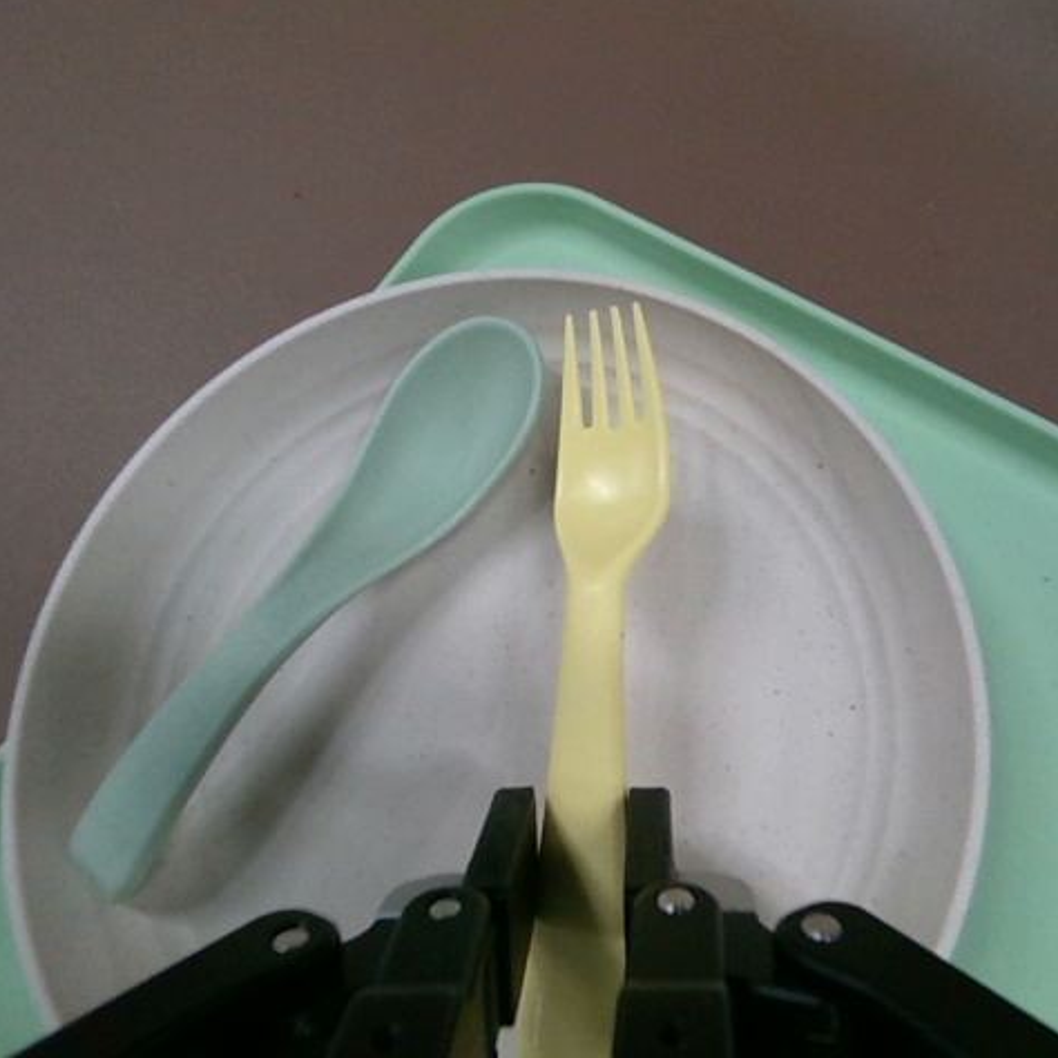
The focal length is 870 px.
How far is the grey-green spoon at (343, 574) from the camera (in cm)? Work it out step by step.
Actual size ≈ 13.9 cm
Opposite edges: (109, 894), (523, 329)
Size in pixels = √((523 - 109)² + (894 - 329)²) = 700 px
Distance = focal length · actual size / size in pixels = 870 · 13.9 / 700 = 17.3 cm
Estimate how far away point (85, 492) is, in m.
0.23
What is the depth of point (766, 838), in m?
0.18
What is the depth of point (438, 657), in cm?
19.7
